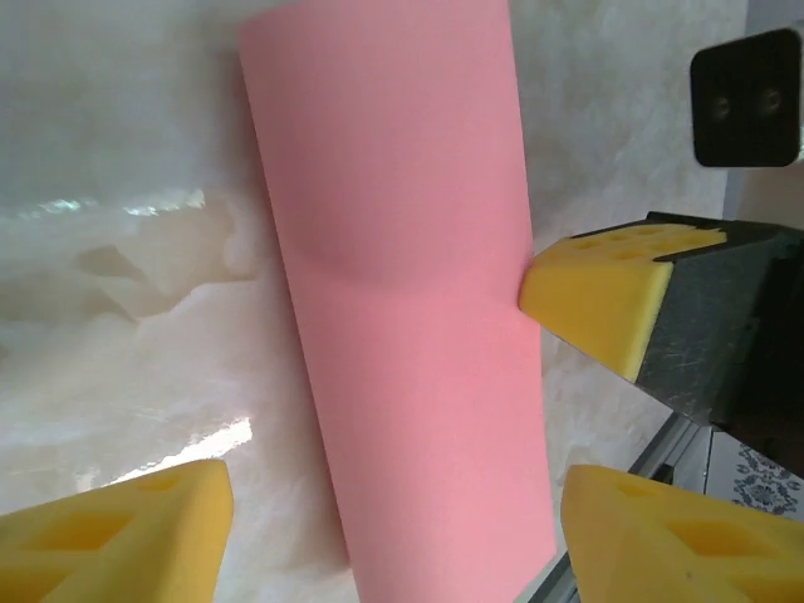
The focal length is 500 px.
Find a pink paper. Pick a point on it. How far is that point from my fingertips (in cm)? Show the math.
Where the fingertips would meet: pixel (398, 486), depth ~ 9.4 cm
Pink paper: pixel (383, 99), depth ~ 11.0 cm
Ahead = object depth - fingertip depth = 11.0 - 9.4 = 1.6 cm
Right of the fingertips ~ -0.3 cm
Down from the fingertips ~ -8.0 cm
Distance = sqrt(ahead**2 + right**2 + down**2) = sqrt(1.6**2 + (-0.3)**2 + (-8.0)**2) = 8.2 cm
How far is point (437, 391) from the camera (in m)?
0.13
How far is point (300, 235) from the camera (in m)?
0.13
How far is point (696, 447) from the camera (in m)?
0.64
